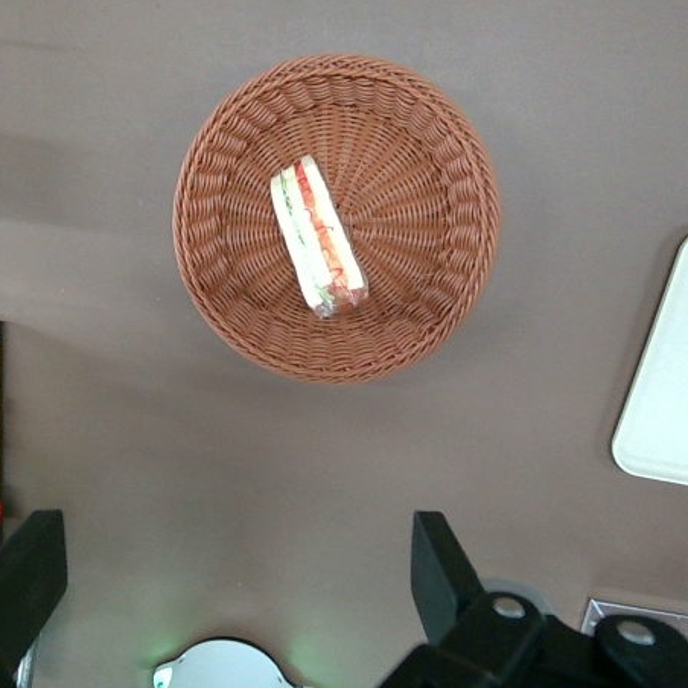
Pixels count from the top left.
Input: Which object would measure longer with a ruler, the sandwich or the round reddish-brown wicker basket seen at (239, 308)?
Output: round reddish-brown wicker basket
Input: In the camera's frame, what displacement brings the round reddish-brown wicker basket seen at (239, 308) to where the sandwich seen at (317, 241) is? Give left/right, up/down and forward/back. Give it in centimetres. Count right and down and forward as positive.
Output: [7, -5, -9]
